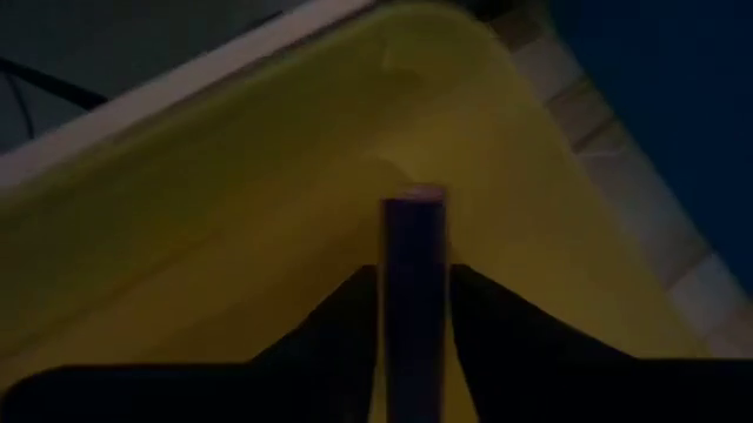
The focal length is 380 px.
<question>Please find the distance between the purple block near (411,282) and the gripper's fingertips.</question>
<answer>1.4 cm</answer>
